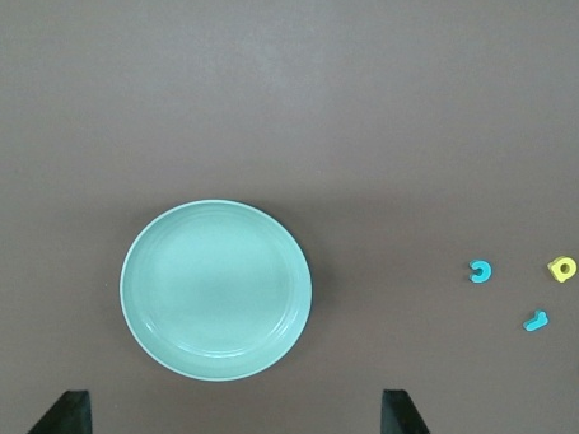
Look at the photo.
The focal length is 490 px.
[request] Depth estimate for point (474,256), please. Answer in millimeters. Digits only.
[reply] 544
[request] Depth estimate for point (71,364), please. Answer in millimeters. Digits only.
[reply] 541
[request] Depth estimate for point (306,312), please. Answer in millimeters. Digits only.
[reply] 517
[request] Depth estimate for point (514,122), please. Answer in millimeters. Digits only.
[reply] 518
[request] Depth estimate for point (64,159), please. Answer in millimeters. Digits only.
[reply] 497
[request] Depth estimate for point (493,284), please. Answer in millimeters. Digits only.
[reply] 552
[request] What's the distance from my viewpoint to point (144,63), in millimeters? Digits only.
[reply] 484
